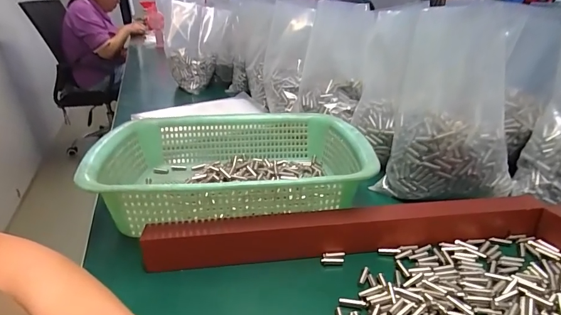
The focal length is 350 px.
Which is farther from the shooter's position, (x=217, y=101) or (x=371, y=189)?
(x=217, y=101)

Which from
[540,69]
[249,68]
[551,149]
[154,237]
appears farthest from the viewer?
[249,68]

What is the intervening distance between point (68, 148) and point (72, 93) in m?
0.39

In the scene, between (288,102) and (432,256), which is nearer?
(432,256)

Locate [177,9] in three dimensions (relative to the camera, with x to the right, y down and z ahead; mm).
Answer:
(-270, -386, 957)

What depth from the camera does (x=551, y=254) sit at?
333 millimetres

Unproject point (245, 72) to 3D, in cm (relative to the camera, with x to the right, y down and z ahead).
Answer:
(-8.7, -20.7, 88.3)

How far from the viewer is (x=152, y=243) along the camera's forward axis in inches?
12.38

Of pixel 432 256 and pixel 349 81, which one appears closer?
pixel 432 256

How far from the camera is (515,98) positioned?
47.1 cm

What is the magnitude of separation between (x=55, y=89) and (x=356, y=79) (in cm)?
206.8

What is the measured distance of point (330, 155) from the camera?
19.72 inches

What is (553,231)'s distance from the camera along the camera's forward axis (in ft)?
1.12

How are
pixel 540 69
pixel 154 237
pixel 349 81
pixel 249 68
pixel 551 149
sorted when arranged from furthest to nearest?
pixel 249 68, pixel 349 81, pixel 540 69, pixel 551 149, pixel 154 237

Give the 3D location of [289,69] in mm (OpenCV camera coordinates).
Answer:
(19, -182, 750)

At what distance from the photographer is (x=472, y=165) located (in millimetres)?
390

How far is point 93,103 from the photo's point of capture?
2284mm

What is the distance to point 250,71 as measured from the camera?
2.725 ft

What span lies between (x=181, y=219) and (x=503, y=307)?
28.6cm

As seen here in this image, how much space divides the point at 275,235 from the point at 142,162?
23.6cm

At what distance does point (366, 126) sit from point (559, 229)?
25.6cm

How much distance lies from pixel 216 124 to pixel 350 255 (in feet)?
0.88

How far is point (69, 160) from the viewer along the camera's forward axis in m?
2.44
